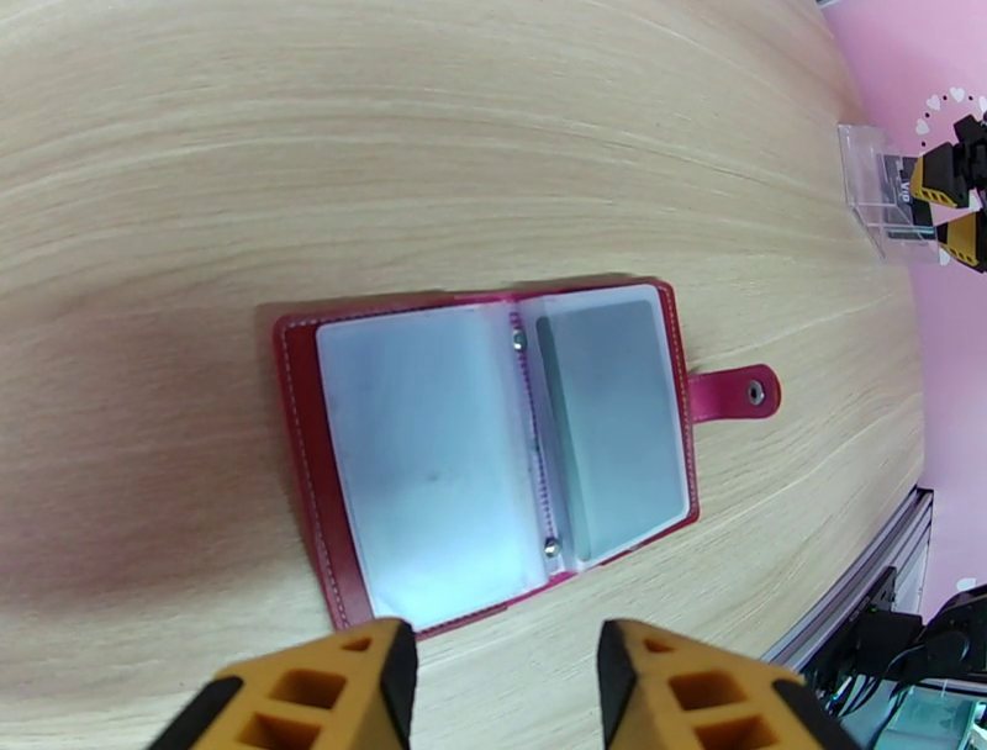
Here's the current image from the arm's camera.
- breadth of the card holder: 4.1 inches
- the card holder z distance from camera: 6.3 inches
